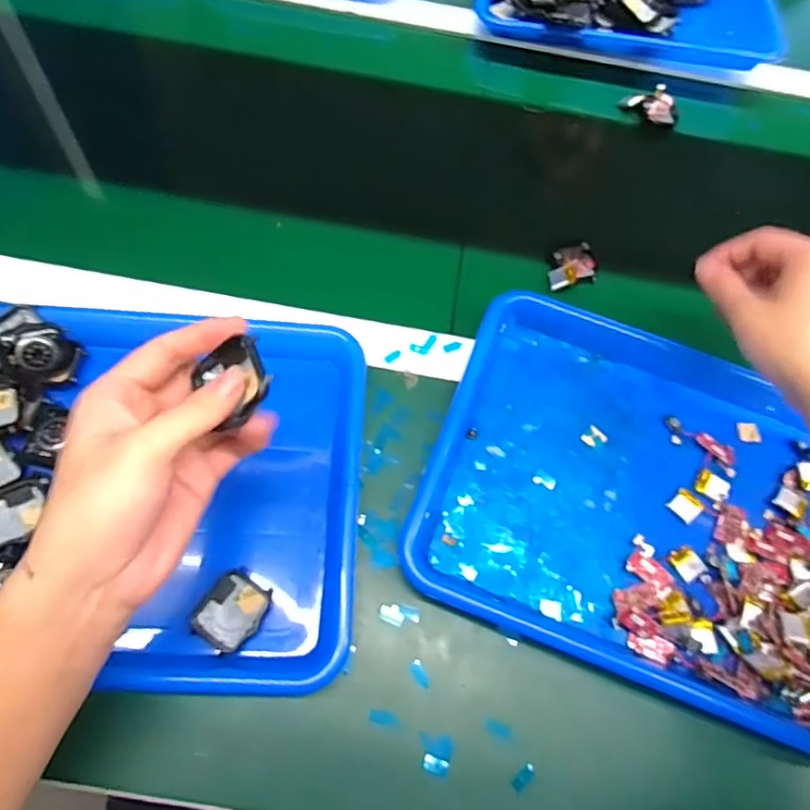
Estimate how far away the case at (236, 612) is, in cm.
36.2
